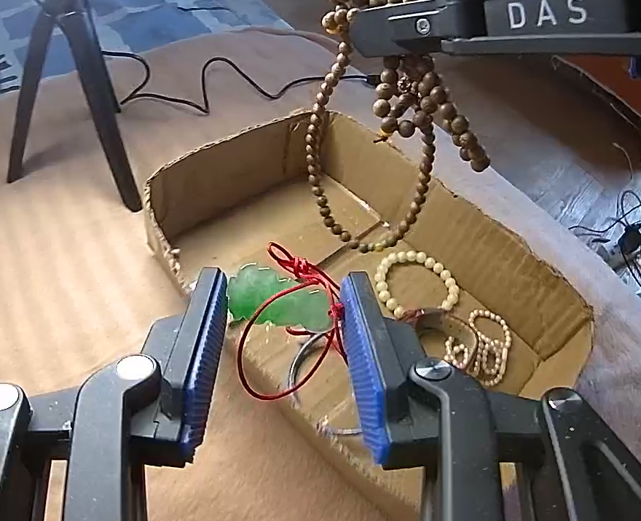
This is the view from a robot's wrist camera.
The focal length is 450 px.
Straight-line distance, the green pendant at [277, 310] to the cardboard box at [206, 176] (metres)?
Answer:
0.193 m
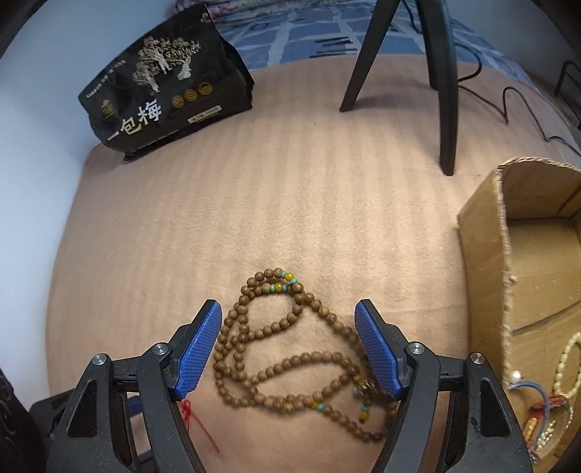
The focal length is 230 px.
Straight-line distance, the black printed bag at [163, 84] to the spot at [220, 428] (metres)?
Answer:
0.346 m
